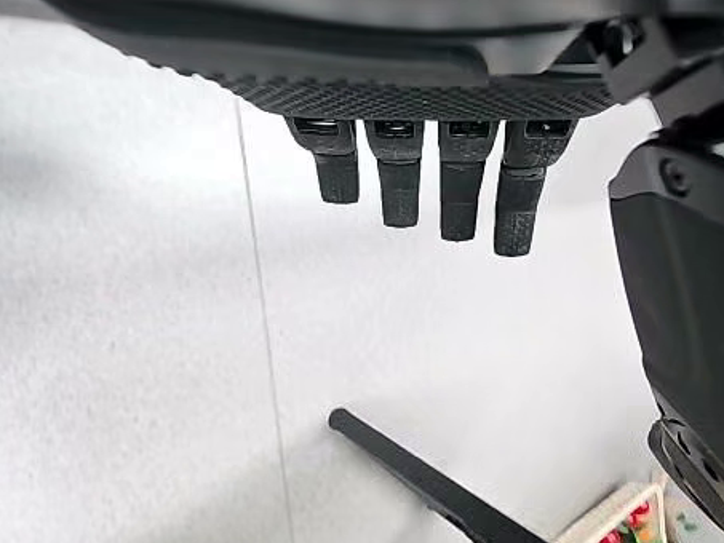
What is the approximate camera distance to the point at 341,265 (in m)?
0.652

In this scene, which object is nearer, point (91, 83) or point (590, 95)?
point (590, 95)

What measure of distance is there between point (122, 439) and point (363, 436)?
0.264 meters

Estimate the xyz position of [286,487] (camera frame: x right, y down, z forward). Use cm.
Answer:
(-9.6, 28.2, 64.5)

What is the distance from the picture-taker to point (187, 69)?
6.9cm

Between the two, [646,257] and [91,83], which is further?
[91,83]

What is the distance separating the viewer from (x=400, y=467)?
551mm

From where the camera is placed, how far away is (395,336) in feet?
2.351

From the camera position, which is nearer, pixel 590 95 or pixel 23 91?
pixel 590 95

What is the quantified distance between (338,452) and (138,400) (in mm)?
274

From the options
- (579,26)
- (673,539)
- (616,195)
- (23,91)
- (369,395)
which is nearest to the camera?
(579,26)

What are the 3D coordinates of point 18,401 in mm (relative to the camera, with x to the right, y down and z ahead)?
(-314, 120, 485)

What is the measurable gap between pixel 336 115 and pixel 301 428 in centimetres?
60.4

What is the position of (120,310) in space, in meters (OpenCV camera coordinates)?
(-0.240, 0.039, 0.519)

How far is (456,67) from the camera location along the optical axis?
0.060 m

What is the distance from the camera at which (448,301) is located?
0.767 meters

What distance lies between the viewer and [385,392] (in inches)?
28.29

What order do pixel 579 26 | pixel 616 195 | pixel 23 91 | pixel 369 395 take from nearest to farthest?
pixel 579 26 → pixel 616 195 → pixel 23 91 → pixel 369 395

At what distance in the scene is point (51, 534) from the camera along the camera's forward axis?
1.675 ft

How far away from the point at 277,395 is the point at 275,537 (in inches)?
7.51

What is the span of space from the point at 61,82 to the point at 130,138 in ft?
0.225

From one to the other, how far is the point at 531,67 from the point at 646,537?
1.368 metres

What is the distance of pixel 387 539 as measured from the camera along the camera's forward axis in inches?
29.65
